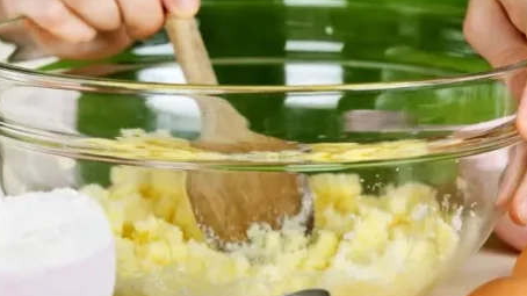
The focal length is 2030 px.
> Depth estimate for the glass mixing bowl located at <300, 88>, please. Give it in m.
0.834
